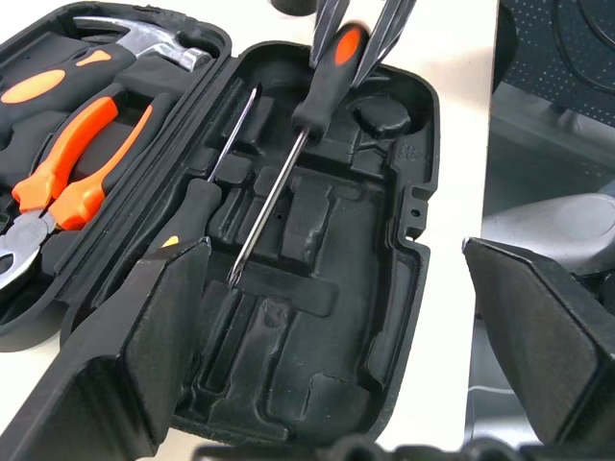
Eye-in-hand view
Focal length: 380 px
The actual distance between the spot at pixel (x=192, y=276) and the spot at pixel (x=46, y=265) is close to 12.3 centimeters.
Along the camera's viewing axis, the spot at pixel (x=479, y=74) is 32.2 centimeters out.
The Euclidean distance from the spot at pixel (x=55, y=110) to the spot at pixel (x=212, y=394) measures 19.1 centimeters.
Of the two, the spot at pixel (x=192, y=276) and the spot at pixel (x=212, y=394), the one nearest the camera is the spot at pixel (x=192, y=276).
The spot at pixel (x=46, y=265) has a depth from the camera of 17.1 centimeters.
Looking at the spot at pixel (x=55, y=110) and the spot at pixel (x=323, y=413), the one further back is the spot at pixel (x=55, y=110).
The z-distance from the camera to the spot at pixel (x=39, y=31) is 26.0 centimeters.
The estimated distance from the spot at pixel (x=323, y=413) to the spot at pixel (x=479, y=74) is 30.2 centimeters.
